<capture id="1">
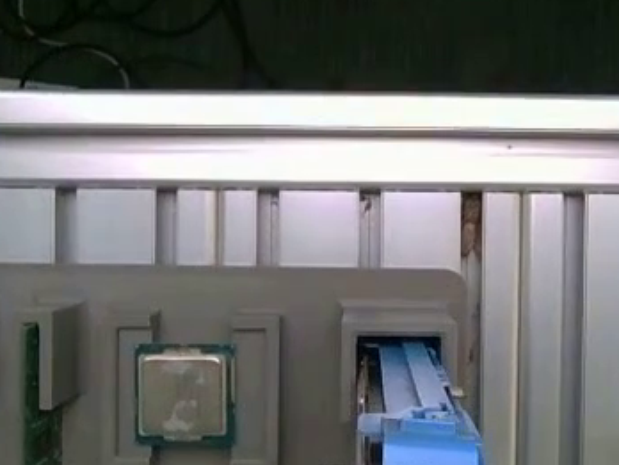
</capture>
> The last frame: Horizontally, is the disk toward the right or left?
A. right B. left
A
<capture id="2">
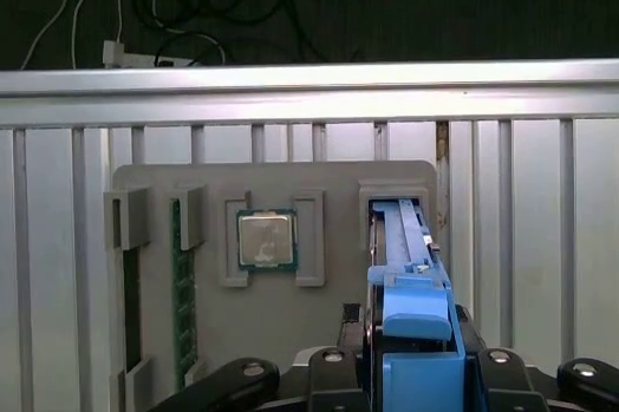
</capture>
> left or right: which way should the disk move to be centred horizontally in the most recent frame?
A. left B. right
A
